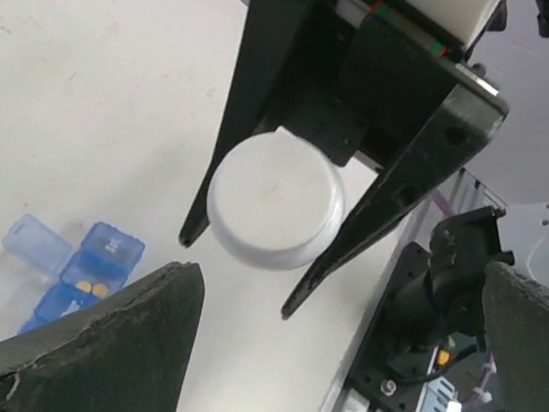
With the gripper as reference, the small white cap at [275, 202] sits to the left.
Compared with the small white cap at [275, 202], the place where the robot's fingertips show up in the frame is lower.
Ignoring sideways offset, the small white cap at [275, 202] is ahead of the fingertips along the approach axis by 1.1 in.
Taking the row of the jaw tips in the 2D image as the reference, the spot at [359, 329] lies below it.
